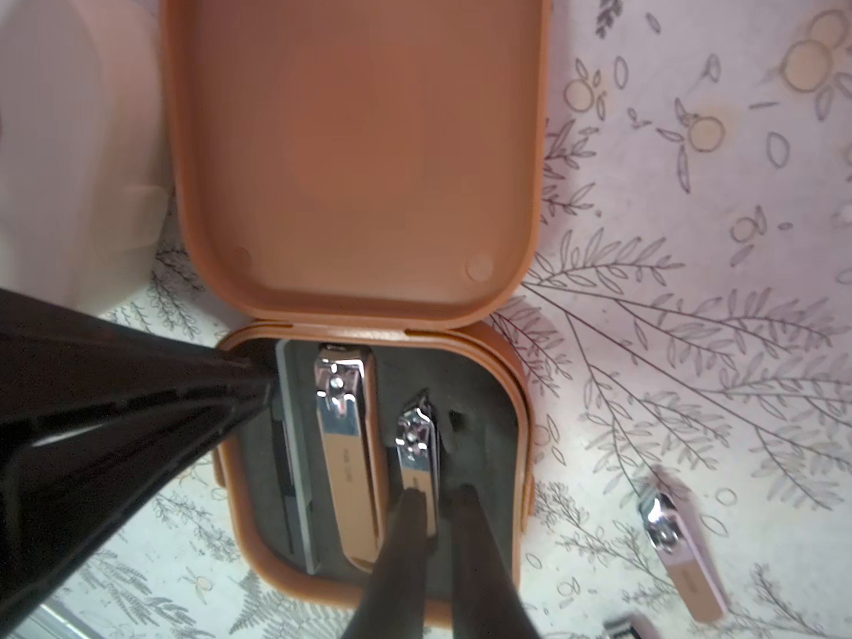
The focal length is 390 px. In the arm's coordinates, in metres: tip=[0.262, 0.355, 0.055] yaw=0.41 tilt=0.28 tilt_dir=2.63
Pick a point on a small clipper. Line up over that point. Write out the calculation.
Small clipper: at (417, 433)
Spot straight below the gripper: (456, 436)
Offset right in the image: about -0.012 m
Offset up in the image: about 0.001 m
Image right, in the arm's axes = (cos(yaw), sin(yaw)) = (cos(0.41), sin(0.41)) = (0.917, 0.399)
Image up, in the arm's axes = (-sin(yaw), cos(yaw)) = (-0.399, 0.917)
Move = offset right * image right + offset up * image up = -0.012 * (0.917, 0.399) + 0.001 * (-0.399, 0.917) = (-0.011, -0.004) m
New position = tip + move = (0.262, 0.355) + (-0.011, -0.004) = (0.251, 0.351) m
Length of the move = sqrt((-0.011)^2 + (-0.004)^2) = 0.012 m
Already lined up (within 0.02 m)? 0.012 < 0.02, so yes
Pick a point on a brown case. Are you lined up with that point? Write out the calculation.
Brown case: at (356, 84)
Spot straight below the gripper: (456, 436)
Offset right in the image: about -0.030 m
Offset up in the image: about 0.098 m
Image right, in the arm's axes = (cos(yaw), sin(yaw)) = (cos(0.41), sin(0.41)) = (0.917, 0.399)
Image up, in the arm's axes = (-sin(yaw), cos(yaw)) = (-0.399, 0.917)
Move = offset right * image right + offset up * image up = -0.030 * (0.917, 0.399) + 0.098 * (-0.399, 0.917) = (-0.067, 0.078) m
New position = tip + move = (0.262, 0.355) + (-0.067, 0.078) = (0.195, 0.433) m
Length of the move = sqrt((-0.067)^2 + 0.078^2) = 0.103 m
Lined up (within 0.02 m)? 0.103 >= 0.02, so no
